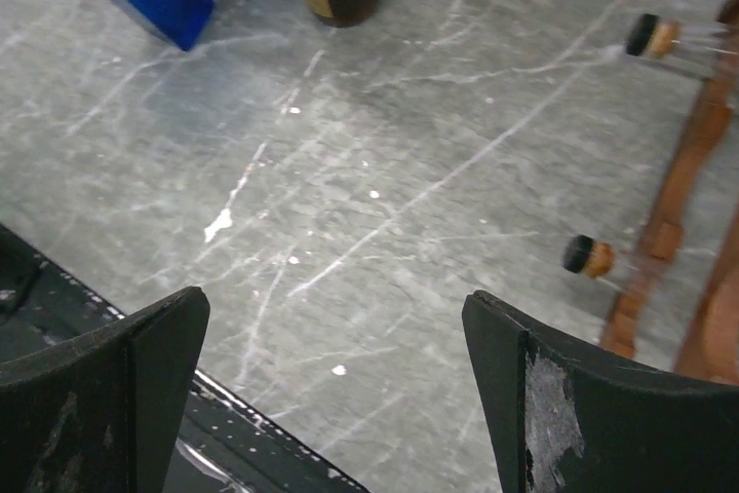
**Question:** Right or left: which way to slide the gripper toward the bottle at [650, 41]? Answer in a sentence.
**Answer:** In this image, the bottle at [650, 41] sits on the gripper's right.

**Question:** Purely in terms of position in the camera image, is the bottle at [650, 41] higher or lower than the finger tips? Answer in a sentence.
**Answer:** The bottle at [650, 41] is higher in the camera image.

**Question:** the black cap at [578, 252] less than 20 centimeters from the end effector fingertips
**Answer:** No

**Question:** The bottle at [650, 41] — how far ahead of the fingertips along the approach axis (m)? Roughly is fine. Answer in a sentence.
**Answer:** In the gripper's forward direction, the gap from the tips to the bottle at [650, 41] measures 0.24 meters.

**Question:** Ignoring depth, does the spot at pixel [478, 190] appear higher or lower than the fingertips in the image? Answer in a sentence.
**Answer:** The spot at pixel [478, 190] is higher in the image.

